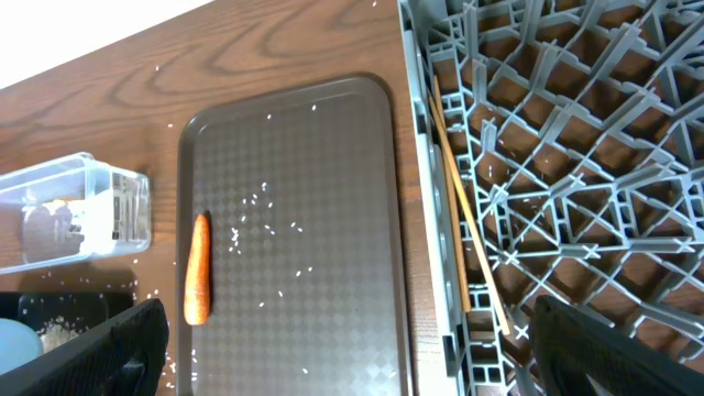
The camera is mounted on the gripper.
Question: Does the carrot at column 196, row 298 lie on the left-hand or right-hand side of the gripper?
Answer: left

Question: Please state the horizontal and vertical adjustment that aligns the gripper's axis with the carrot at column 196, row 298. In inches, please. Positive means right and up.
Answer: (-7.5, -8.9)

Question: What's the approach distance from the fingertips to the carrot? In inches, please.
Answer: 10.8

